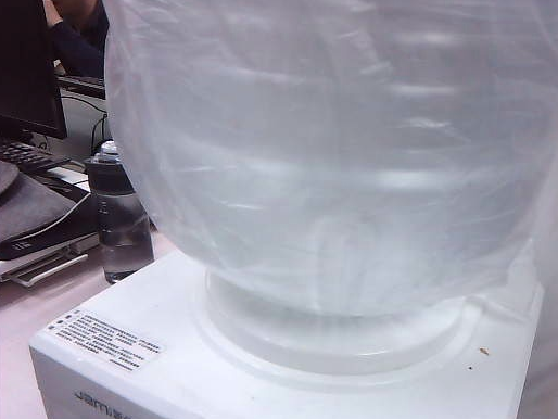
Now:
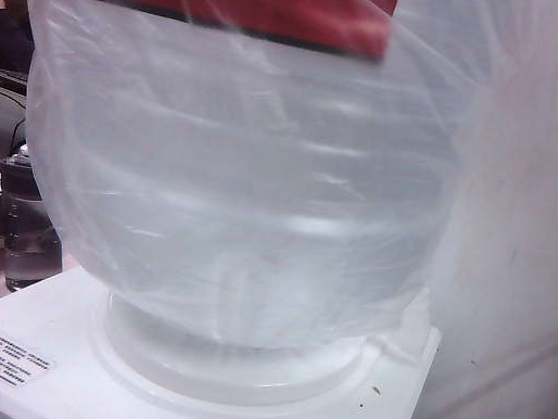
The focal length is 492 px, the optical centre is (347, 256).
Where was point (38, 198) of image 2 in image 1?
[127, 190]
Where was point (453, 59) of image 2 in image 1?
out of view
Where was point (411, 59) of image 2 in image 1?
out of view
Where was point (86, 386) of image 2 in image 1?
[196, 366]
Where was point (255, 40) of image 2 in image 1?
out of view
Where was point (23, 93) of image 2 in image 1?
[96, 95]
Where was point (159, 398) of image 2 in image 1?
[265, 373]
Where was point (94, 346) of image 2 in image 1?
[198, 327]
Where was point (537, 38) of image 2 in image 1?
out of view
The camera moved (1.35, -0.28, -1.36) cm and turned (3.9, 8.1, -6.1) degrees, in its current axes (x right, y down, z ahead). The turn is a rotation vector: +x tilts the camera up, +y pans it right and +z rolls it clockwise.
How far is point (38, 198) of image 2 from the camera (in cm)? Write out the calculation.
Same point in image 1: (127, 190)
Lens distortion: small
Corrected for the turn = (127, 190) rotated by (-3.9, -8.1, 6.1) degrees = (47, 192)
Parallax in x = 47 − 38 = 9 px, too small to triangulate
Depth ≈ 63.3 cm
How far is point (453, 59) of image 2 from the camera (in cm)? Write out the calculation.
Same point in image 1: out of view, so can't triangulate
Depth ≈ 21.7 cm
